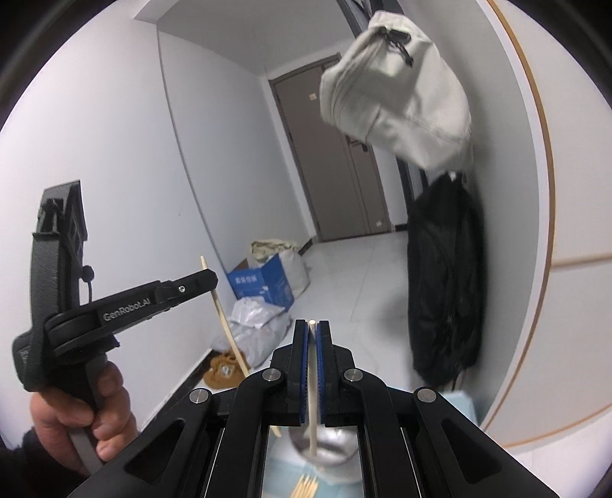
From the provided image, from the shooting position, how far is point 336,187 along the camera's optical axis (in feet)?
8.05

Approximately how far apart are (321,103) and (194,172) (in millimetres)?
1298

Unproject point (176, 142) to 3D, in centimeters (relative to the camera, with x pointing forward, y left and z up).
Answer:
(112.4, 84.0, 75.0)

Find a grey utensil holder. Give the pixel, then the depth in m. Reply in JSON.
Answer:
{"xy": [332, 448], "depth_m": 0.222}

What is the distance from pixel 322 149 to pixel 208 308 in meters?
1.93

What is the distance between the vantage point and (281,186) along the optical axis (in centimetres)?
229.0

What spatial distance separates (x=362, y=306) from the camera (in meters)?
1.41

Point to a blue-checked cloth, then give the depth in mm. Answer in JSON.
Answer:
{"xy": [464, 406], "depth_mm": 287}

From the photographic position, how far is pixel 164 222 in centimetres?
106.9

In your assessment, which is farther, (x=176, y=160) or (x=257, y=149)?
(x=257, y=149)

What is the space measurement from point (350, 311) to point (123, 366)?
4.227ft

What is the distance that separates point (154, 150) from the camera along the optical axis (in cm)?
98.2

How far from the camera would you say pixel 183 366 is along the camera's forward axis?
105.7cm

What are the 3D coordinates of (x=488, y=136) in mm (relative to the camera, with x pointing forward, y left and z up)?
(212, -232, 170)

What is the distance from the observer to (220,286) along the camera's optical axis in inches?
55.41

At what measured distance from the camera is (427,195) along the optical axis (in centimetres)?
41.2

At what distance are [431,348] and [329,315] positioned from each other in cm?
101.4

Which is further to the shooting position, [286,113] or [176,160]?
[286,113]

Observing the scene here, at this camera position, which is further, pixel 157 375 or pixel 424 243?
pixel 157 375
